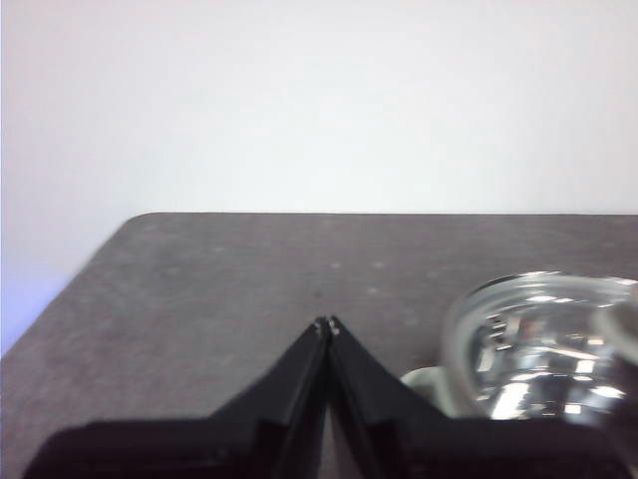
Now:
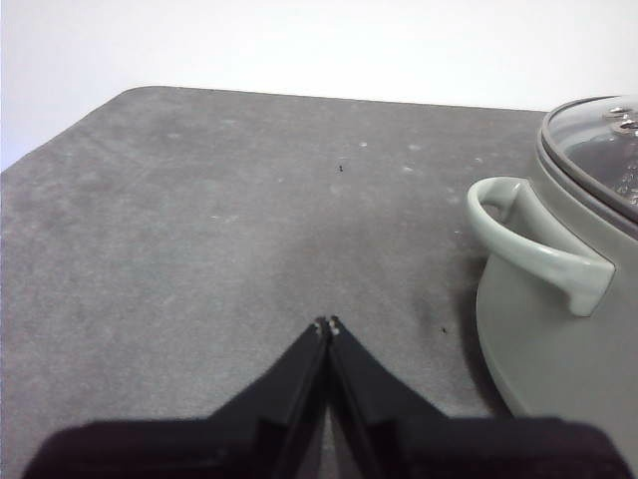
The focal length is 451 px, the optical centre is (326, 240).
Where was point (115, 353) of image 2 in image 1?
out of view
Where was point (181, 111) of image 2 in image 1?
[178, 241]
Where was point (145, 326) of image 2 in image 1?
hidden
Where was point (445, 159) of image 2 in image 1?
[403, 276]
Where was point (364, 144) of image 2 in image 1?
[336, 265]
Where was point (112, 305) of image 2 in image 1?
hidden
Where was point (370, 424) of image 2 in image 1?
on the gripper
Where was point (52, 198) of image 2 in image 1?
[76, 350]
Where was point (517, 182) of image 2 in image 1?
[427, 369]
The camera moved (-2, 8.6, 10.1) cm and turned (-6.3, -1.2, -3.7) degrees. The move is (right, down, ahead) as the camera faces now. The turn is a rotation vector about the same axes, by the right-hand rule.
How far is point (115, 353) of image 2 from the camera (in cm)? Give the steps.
In image 1: out of view, so can't triangulate
Estimated depth ≈ 26.8 cm
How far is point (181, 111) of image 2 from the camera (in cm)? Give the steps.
In image 1: (178, 241)
Lens distortion: small
With the camera's turn undone = (178, 241) rotated by (6.3, 1.2, 3.7) degrees = (189, 182)
Shift in y = 182 - 111 = 71 px
Pixels from centre = 182 - 240 = -58 px
Depth = (focal length · move down - pixels from centre · move ahead) / shift = (451 · 8.6 - (-58) · 10.1) / 71 = (3878.6 - (-585.8)) / 71 = 4464.4 / 71 = 62.9 cm
